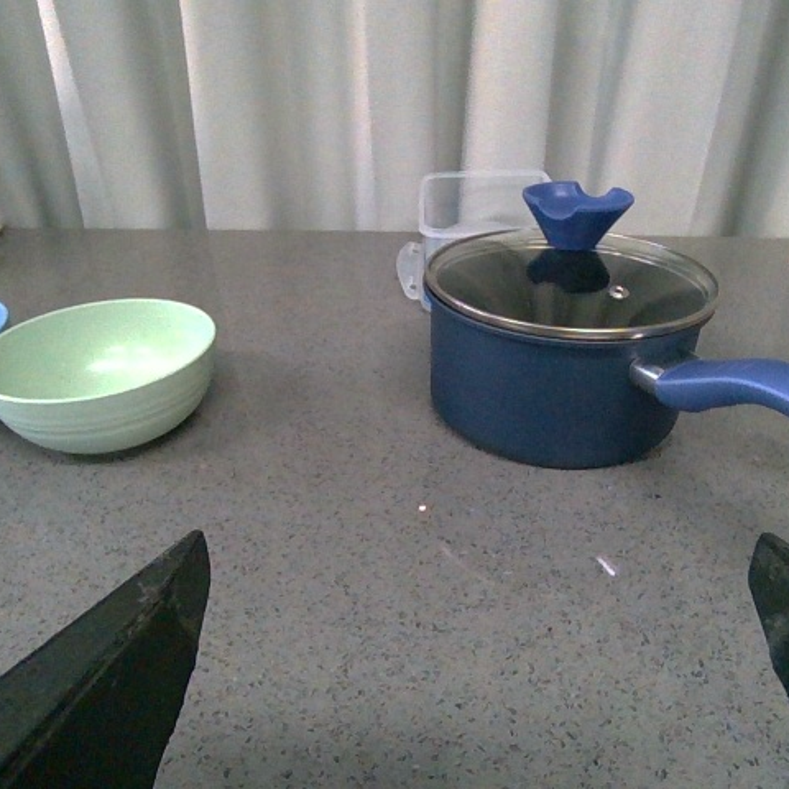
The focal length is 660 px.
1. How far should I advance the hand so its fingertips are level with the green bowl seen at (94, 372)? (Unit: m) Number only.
0.32
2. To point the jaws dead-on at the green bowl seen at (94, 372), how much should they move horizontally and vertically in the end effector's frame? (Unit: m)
0.23 to the left / 0.13 down
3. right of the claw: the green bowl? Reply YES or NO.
NO
